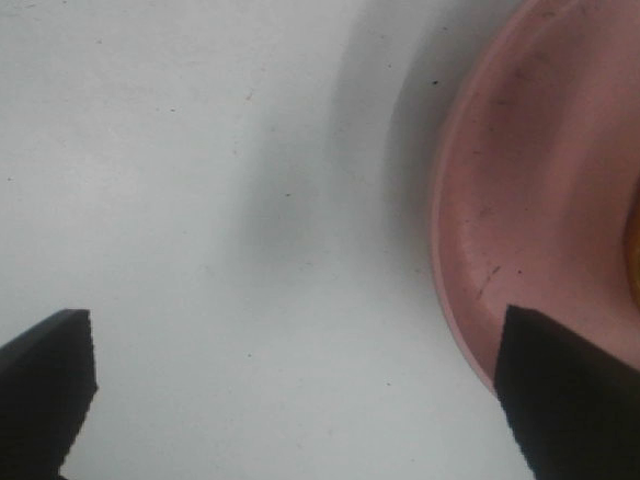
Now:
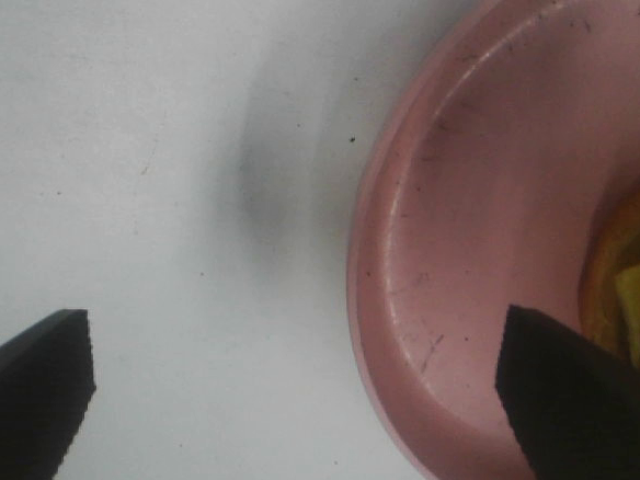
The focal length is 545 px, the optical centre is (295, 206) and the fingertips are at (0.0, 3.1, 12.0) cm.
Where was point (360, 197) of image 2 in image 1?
[438, 133]
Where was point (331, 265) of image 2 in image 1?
[403, 196]
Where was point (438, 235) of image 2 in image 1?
[505, 173]
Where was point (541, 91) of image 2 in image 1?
[606, 50]
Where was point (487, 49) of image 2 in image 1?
[563, 8]
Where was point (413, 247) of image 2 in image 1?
[481, 182]
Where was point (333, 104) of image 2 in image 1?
[422, 49]
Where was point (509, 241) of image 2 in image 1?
[566, 182]
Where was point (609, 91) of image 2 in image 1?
out of view
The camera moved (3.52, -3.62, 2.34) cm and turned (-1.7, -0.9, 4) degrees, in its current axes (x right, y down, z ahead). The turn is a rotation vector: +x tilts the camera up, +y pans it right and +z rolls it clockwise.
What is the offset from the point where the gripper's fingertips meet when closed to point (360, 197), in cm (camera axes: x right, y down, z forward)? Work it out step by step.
In image 1: (438, 133)
Lens distortion: small
Without the rotation = (438, 133) rotated by (1.7, 0.9, -4) degrees = (442, 106)
Shift in y = 106 - 197 = -91 px
Pixels from centre = 106 - 206 = -100 px
Depth = (focal length × move down - pixels from centre × move ahead) / shift = (545 × (-3.62) - (-100) × 2.34) / (-91) = (-1972.9 - (-234)) / (-91) = -1738.9 / (-91) = 19.1 cm
Right of the camera = (x - centre x) × depth / focal length = (360 - 295) × 19.1 / 545 = 2.3 cm
Down from the camera = (y - centre y) × depth / focal length = (197 - 206) × 19.1 / 545 = -0.3 cm
From the fingertips = (right, down, depth) - fingertips = (2.3, -0.3, 19.1) - (0.0, 3.1, 12.0) = (2.3, -3.4, 7.1) cm
Between the fingers? no
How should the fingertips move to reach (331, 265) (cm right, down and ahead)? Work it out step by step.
In image 1: (403, 196)
Lens distortion: small
Without the rotation = (403, 196) rotated by (1.7, 0.9, -4) degrees = (411, 172)
Shift in y = 172 - 265 = -93 px
Pixels from centre = 172 - 206 = -34 px
Depth = (focal length × move down - pixels from centre × move ahead) / shift = (545 × (-3.62) - (-34) × 2.34) / (-93) = (-1972.9 - (-79.56)) / (-93) = -1893.34 / (-93) = 20.4 cm
Right of the camera = (x - centre x) × depth / focal length = (331 - 295) × 20.4 / 545 = 1.3 cm
Down from the camera = (y - centre y) × depth / focal length = (265 - 206) × 20.4 / 545 = 2.2 cm
From the fingertips = (right, down, depth) - fingertips = (1.3, 2.2, 20.4) - (0.0, 3.1, 12.0) = (1.3, -0.9, 8.4) cm
Between the fingers? no
